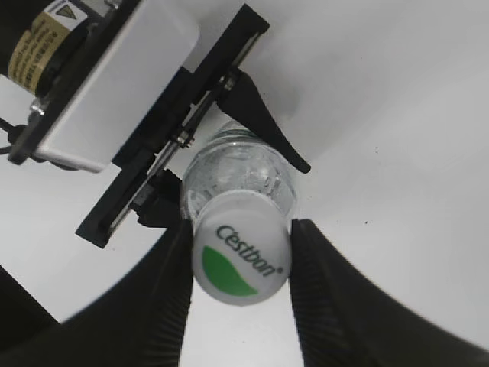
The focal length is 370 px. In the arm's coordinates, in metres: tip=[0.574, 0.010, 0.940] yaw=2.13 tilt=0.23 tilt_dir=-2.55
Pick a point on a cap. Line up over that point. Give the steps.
Cap: pixel (242, 258)
Where the gripper would land: (242, 248)
Offset right in the image ≈ -0.001 m
Offset up in the image ≈ -0.001 m
Image right, in the arm's axes = (cos(yaw), sin(yaw)) = (cos(2.13), sin(2.13)) = (-0.531, 0.848)
Image up, in the arm's axes = (-sin(yaw), cos(yaw)) = (-0.848, -0.531)
Move = offset right * image right + offset up * image up = -0.001 * (-0.531, 0.848) + (-0.001) * (-0.848, -0.531) = (0.001, 0.000) m
Target = tip + move = (0.574, 0.010) + (0.001, 0.000) = (0.575, 0.010) m
Length of the move = sqrt(0.001^2 + 0.000^2) = 0.001 m
Already lined up (within 0.02 m)? 0.001 < 0.02, so yes
